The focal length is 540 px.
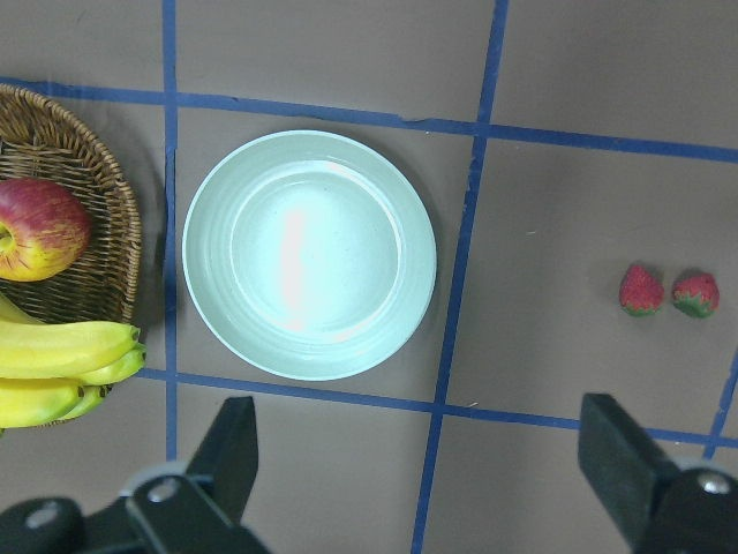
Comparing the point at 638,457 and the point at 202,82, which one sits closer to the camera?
the point at 638,457

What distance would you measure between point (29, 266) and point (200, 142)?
0.150 metres

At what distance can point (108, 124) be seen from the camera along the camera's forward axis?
16.51 inches

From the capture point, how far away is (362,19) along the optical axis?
387 mm

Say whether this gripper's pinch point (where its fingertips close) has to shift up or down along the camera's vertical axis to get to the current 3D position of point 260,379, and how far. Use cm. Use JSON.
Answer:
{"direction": "down", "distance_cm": 5.3}

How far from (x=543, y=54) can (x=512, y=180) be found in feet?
0.299

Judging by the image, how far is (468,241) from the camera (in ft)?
1.409

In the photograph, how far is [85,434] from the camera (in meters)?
0.504

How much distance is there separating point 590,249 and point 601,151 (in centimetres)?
7.6

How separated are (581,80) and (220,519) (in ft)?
1.290

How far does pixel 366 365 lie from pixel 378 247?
9.5 centimetres

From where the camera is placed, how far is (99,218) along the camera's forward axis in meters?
0.434

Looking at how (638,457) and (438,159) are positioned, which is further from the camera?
(438,159)

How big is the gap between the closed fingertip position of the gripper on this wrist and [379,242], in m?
0.275

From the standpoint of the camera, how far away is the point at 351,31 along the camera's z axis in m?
0.390

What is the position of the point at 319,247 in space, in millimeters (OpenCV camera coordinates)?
(-47, -22, 431)

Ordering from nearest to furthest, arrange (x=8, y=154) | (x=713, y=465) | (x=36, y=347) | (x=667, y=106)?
(x=36, y=347)
(x=667, y=106)
(x=8, y=154)
(x=713, y=465)

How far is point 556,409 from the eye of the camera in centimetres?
46.8

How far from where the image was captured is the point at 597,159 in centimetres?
40.5

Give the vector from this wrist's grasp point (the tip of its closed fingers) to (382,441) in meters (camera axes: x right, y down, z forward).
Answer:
(-0.008, 0.111, 0.328)

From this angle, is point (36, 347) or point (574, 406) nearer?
point (36, 347)

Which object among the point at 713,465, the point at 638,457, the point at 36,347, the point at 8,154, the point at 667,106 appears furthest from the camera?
the point at 713,465

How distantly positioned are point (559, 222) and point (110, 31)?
0.369 metres

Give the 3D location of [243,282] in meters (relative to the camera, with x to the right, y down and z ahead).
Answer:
(-0.110, 0.006, 0.441)

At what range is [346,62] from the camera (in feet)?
1.300

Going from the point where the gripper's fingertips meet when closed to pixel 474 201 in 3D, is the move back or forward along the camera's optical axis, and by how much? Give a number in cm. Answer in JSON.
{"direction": "forward", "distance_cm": 26.1}

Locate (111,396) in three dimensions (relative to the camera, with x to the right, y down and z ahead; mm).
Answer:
(-243, 110, 490)
